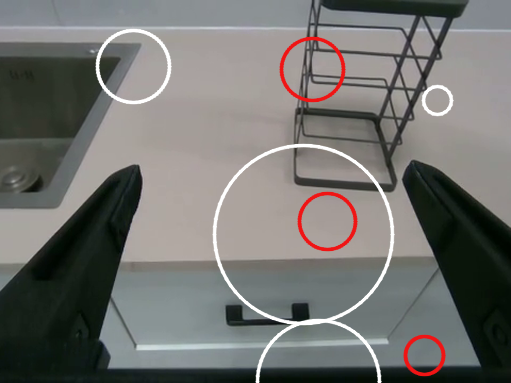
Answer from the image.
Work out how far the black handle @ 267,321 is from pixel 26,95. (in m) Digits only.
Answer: 0.604
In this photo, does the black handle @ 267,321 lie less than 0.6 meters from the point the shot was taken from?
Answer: Yes
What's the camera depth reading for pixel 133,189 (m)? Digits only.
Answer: 0.116
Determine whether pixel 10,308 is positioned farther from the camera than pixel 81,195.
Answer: No
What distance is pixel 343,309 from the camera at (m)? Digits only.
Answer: 0.413
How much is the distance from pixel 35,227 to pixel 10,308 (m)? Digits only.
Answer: 0.301
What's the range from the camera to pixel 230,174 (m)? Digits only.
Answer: 0.385
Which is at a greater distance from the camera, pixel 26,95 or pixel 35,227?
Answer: pixel 26,95
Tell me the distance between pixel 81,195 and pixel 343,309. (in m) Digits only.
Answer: 0.323
